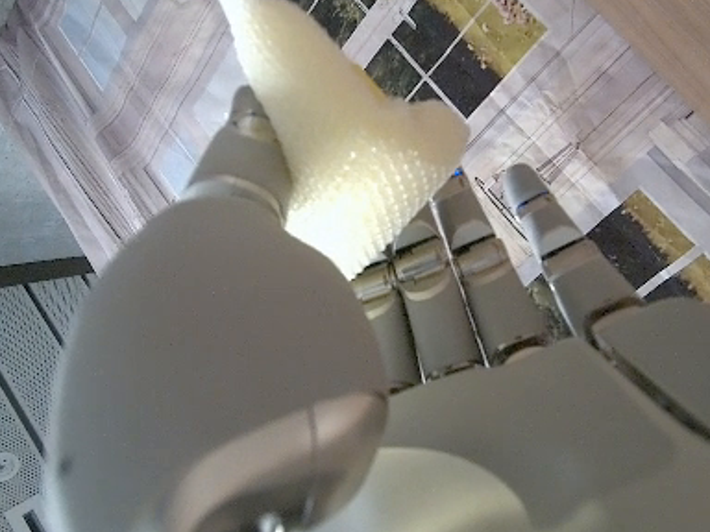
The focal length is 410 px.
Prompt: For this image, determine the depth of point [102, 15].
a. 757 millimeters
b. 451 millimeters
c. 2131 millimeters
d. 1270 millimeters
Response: a. 757 millimeters

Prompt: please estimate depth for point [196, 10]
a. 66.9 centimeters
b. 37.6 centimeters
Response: a. 66.9 centimeters

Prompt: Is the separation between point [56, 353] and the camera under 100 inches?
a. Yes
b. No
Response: a. Yes

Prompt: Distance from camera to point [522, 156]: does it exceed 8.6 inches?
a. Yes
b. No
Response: a. Yes

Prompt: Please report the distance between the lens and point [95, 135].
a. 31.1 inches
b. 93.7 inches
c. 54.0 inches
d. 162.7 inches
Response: a. 31.1 inches

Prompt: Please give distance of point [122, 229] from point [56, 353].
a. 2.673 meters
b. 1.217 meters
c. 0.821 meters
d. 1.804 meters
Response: c. 0.821 meters

